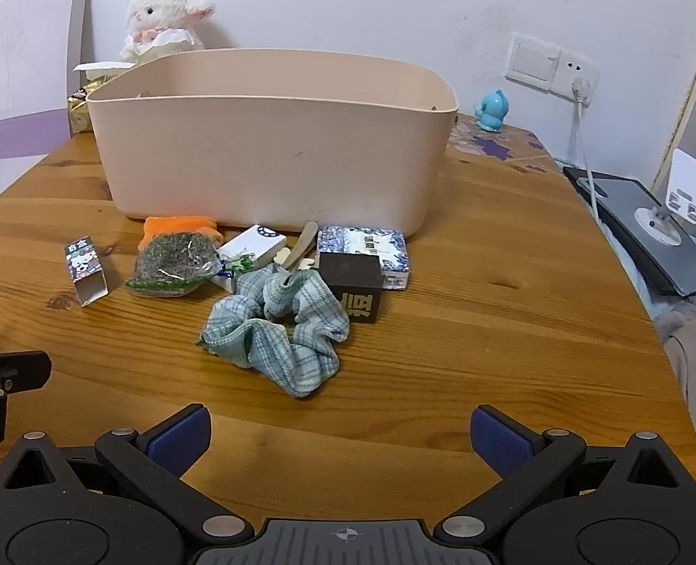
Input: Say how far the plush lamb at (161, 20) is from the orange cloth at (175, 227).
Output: 0.440 m
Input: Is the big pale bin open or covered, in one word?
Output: Open
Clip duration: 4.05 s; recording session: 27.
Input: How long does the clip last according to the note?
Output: The clip lasts 4.05 s.
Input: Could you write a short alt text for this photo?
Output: A robot gripper faces a wooden table with a large pale bin and a cluster of small items in front of it.
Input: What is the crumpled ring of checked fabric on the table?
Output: It looks like a fabric hair scrunchie.
